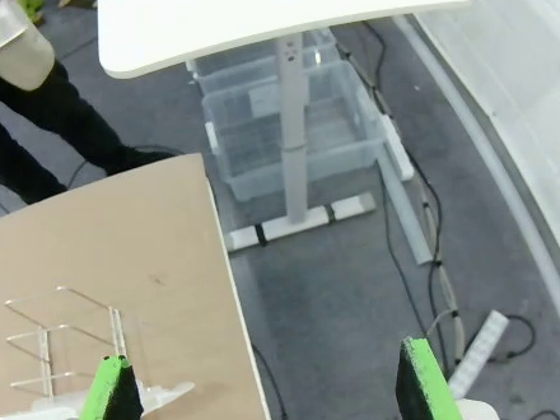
How do the surface at (157, 349) and the surface at (312, 144) compare, which is closer to the camera? the surface at (157, 349)
How much distance separates the camera from the surface at (161, 43)? 0.64 metres
Depth reading at the surface at (301, 273)? 1.53 metres
Estimate depth: the surface at (396, 329). 1.42 metres
